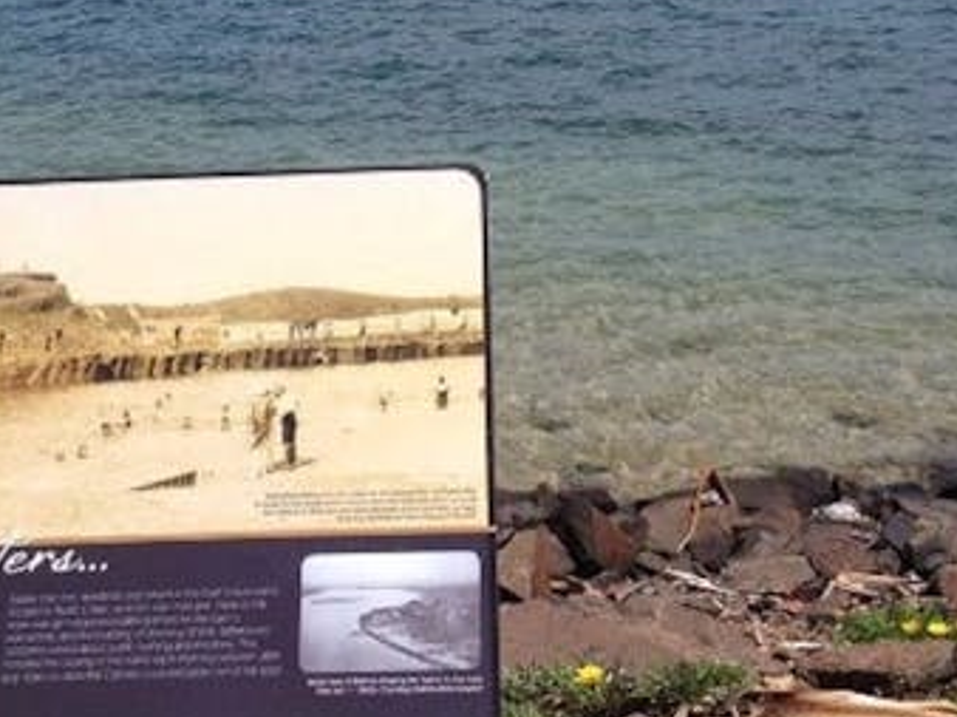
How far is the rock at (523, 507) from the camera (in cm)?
748.4
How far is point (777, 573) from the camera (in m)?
6.523
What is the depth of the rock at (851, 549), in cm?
685.7
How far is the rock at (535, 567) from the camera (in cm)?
643.4
